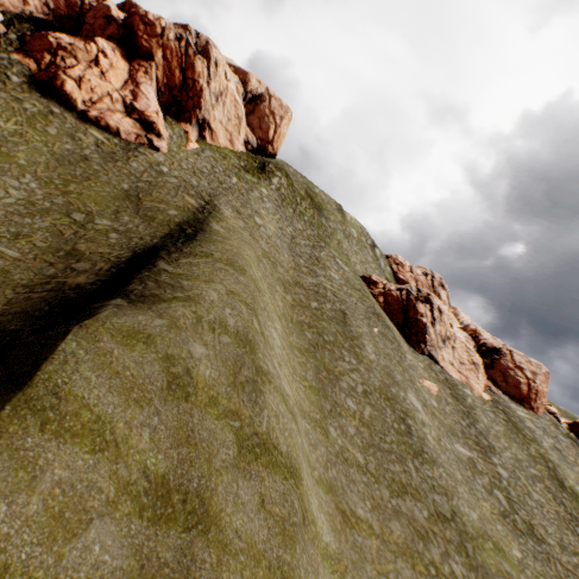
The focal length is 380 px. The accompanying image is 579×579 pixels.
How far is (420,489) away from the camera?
2173 cm

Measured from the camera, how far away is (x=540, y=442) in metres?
37.6

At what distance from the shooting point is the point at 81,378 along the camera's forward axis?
1013 cm

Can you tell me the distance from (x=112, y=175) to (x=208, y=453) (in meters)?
26.2

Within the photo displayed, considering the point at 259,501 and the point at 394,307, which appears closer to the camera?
the point at 259,501

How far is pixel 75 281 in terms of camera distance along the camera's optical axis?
17.6m

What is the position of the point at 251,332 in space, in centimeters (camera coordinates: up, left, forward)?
(-194, 176, 1706)

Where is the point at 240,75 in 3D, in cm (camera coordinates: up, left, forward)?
(2949, 687, 5238)

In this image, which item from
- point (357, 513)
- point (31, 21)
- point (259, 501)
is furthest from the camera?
point (31, 21)

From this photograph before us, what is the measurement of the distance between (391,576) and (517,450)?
2368 centimetres

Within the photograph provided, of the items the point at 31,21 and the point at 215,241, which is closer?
the point at 215,241

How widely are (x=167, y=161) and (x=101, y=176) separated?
9.36 metres

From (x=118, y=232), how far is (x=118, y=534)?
18934 millimetres

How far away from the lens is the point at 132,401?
10796 mm

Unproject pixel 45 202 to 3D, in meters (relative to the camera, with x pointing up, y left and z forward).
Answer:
(5.53, 15.58, 23.35)

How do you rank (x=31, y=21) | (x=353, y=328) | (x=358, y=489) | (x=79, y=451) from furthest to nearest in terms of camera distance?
1. (x=31, y=21)
2. (x=353, y=328)
3. (x=358, y=489)
4. (x=79, y=451)

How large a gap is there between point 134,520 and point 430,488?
61.2 feet

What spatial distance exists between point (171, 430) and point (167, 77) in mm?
43394

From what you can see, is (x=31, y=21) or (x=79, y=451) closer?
(x=79, y=451)

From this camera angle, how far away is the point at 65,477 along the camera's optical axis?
8.48 metres

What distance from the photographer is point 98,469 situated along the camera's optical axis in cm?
907

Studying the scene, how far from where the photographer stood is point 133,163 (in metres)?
33.4

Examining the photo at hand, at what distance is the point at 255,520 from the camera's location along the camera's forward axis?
11.3 meters
